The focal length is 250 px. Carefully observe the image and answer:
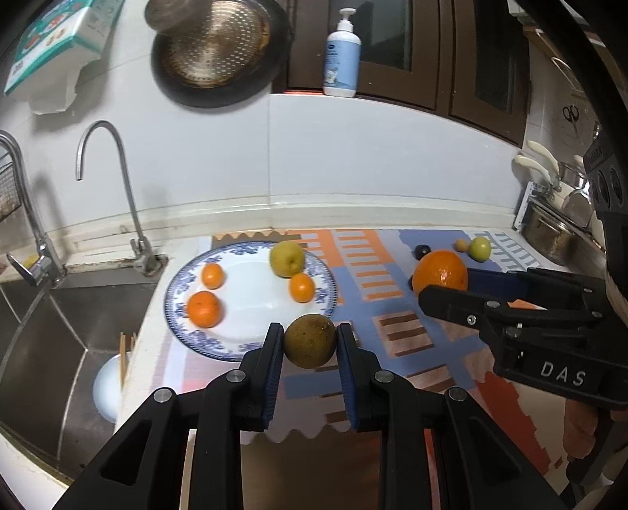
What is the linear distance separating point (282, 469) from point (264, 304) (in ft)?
0.628

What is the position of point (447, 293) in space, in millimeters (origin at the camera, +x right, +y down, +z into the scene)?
(75, 21, 124)

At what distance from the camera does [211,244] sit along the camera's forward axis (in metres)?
0.397

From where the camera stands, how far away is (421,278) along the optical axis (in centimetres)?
15.0

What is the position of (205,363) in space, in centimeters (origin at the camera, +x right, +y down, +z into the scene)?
(-11.1, 10.9, 21.6)

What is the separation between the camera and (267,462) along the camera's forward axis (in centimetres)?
14.0

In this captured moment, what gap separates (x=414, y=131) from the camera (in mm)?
413

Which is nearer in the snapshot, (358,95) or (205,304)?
(205,304)

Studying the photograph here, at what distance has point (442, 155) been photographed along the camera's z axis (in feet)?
1.477

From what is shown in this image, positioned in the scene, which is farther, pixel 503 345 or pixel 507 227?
pixel 507 227

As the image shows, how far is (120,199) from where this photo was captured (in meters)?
0.366

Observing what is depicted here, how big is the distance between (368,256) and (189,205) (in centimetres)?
33.5

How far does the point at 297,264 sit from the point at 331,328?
213 mm

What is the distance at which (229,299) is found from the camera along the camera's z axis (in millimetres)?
294

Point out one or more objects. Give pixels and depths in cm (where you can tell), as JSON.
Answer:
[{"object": "sink", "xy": [52, 336]}, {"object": "brown round fruit", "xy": [310, 340], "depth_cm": 10.2}]

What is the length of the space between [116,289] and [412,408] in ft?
1.458

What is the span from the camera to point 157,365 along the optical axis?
0.203 m

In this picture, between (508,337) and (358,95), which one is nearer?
(508,337)
